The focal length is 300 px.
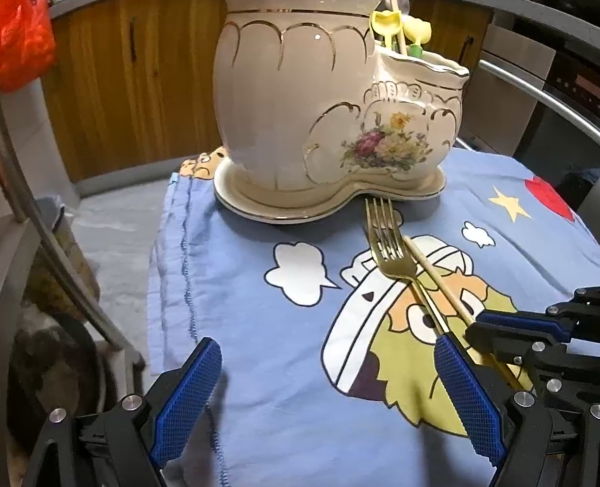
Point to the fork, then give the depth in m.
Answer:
[385, 244], 0.196 m

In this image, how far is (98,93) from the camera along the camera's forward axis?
0.73 metres

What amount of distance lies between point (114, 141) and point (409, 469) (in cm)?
116.8

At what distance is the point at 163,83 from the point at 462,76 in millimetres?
959

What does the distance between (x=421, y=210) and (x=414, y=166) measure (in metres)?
0.05

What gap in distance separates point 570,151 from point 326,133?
53.9 centimetres

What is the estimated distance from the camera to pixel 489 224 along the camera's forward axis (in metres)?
0.23

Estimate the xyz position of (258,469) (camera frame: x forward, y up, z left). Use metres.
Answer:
(0.098, -0.094, 0.020)

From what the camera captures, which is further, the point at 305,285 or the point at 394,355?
the point at 305,285

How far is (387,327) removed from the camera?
154 millimetres

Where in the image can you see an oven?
(586, 100)

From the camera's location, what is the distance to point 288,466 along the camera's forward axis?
0.10 metres

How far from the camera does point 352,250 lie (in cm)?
19.2

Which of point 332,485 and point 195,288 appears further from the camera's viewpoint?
point 195,288

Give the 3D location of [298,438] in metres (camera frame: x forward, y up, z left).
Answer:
(0.110, -0.085, 0.003)

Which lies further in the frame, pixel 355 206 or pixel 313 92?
pixel 355 206

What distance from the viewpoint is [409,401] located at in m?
0.12

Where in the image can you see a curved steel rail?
(4, 157)

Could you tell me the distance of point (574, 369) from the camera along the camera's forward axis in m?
0.07

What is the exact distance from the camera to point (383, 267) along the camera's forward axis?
183mm
